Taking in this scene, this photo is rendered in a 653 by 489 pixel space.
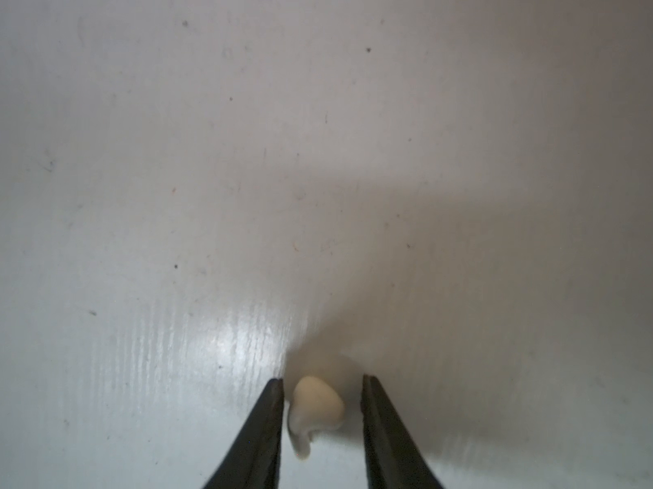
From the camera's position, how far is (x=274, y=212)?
9.3 cm

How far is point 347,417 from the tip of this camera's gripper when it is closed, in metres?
0.02

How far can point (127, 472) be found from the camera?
11.2 centimetres

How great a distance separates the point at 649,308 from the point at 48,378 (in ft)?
0.70

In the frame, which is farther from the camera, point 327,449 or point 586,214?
point 327,449

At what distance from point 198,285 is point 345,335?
56 millimetres

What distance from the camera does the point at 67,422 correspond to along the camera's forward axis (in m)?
0.11

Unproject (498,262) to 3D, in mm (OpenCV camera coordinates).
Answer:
(56, 5, 90)

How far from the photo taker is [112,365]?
4.16 inches

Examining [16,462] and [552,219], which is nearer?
[552,219]

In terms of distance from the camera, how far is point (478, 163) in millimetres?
86

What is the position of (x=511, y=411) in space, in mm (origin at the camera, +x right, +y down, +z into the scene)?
(64, 54, 97)

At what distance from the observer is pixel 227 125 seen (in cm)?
9.0

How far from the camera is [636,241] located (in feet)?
0.28

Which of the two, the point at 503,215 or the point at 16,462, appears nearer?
the point at 503,215

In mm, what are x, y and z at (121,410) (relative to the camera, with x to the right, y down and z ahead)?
(-81, 61, 108)

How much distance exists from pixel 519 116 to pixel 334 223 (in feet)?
0.21

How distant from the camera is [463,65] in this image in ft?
0.27

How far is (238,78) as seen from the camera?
0.288 feet

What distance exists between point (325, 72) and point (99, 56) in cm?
7.8

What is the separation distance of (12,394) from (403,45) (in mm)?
192

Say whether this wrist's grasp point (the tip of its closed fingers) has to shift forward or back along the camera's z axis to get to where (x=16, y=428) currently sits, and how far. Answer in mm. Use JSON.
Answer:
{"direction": "forward", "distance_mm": 18}

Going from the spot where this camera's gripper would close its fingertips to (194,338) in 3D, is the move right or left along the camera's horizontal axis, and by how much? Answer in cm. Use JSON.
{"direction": "left", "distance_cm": 4.7}

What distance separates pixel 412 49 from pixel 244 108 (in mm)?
55

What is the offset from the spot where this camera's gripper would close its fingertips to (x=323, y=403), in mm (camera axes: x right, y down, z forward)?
(1, 4, 2)
